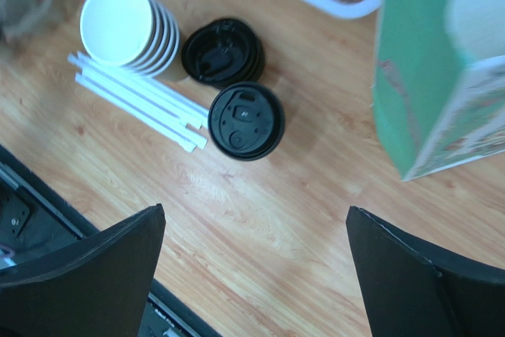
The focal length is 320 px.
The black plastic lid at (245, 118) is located 21.6cm from the end effector's fingertips.
